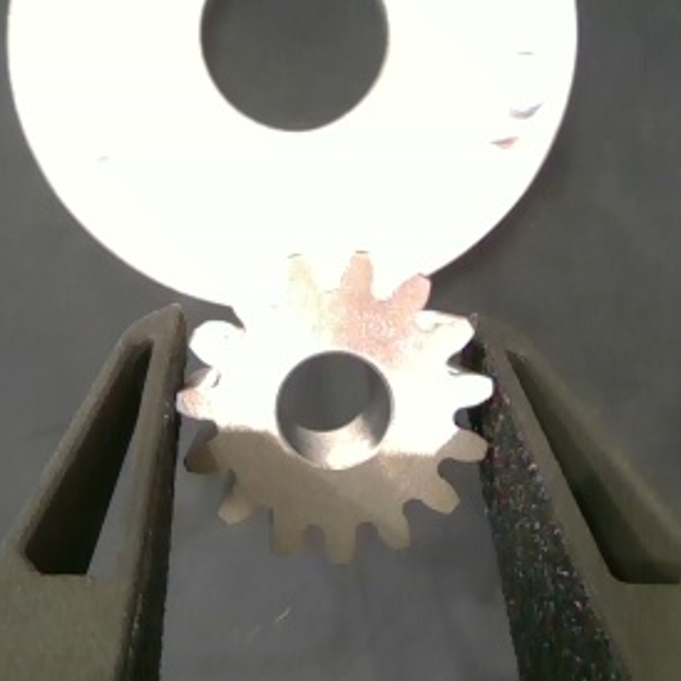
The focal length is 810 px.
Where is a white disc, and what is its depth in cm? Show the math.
Position in the image: (210, 192)
Edges: (18, 108), (562, 108)
Size in pixels = 562 - 18 = 544 px
Actual size ≈ 13.4 cm
Distance = focal length * actual size / size in pixels = 810 * 13.4 / 544 = 20.0 cm
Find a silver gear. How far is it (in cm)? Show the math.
Position in the image: (336, 478)
Edges: (228, 490), (463, 319)
Size in pixels = sqrt((463 - 228)^2 + (490 - 319)^2) = 291 px
Actual size ≈ 3.8 cm
Distance = focal length * actual size / size in pixels = 810 * 3.8 / 291 = 10.6 cm
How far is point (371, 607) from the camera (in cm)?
20.8
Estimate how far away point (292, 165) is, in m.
0.198
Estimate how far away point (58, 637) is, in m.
0.070
